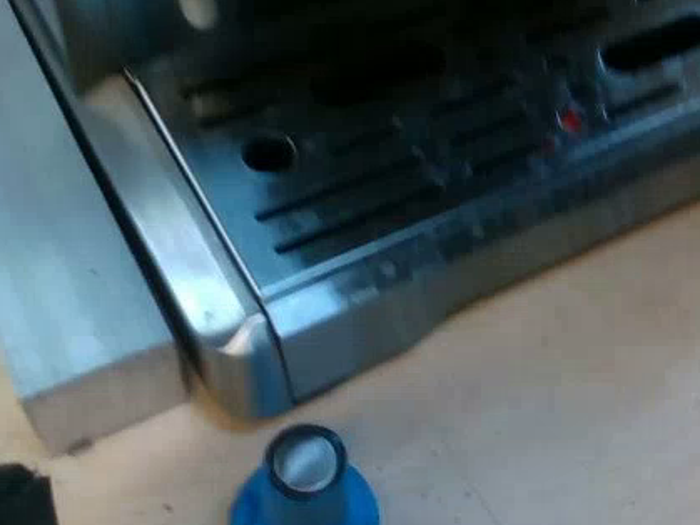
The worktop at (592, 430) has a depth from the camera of 0.370 m.
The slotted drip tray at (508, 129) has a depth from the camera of 0.373 m.
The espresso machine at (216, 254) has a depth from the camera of 0.338 m.
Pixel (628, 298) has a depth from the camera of 0.403 m.
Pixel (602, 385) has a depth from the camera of 0.381 m.
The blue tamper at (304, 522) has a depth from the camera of 0.296 m.
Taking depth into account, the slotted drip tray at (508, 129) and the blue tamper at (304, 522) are 0.163 m apart.
